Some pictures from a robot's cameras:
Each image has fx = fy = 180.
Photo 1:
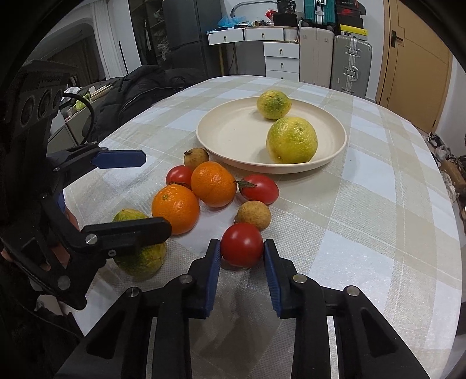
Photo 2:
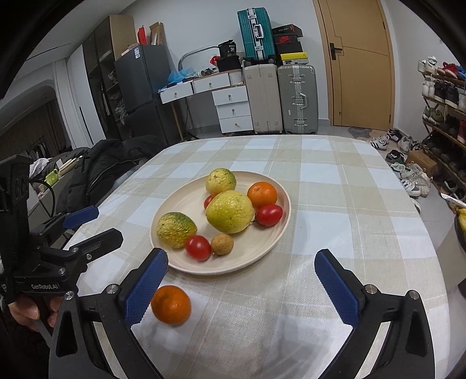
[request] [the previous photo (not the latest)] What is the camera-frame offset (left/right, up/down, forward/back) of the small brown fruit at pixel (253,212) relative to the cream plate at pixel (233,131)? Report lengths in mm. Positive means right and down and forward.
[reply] (+20, +113, -119)
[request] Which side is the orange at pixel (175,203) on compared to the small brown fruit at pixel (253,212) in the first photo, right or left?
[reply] left
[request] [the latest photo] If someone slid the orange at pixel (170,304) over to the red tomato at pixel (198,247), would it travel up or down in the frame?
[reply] up
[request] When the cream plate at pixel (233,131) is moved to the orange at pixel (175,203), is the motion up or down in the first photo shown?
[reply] down
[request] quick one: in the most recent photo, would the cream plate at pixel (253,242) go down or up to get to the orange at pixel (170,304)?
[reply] down
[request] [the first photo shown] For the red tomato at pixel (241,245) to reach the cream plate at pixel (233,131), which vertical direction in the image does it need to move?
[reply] up
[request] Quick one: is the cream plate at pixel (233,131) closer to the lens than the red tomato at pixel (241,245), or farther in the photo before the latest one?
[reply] farther
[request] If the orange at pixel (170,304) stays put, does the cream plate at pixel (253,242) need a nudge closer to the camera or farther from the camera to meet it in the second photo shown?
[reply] closer
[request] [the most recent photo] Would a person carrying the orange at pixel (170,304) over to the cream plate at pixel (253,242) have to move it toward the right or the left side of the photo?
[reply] right
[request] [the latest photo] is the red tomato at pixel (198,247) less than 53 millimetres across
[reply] Yes.
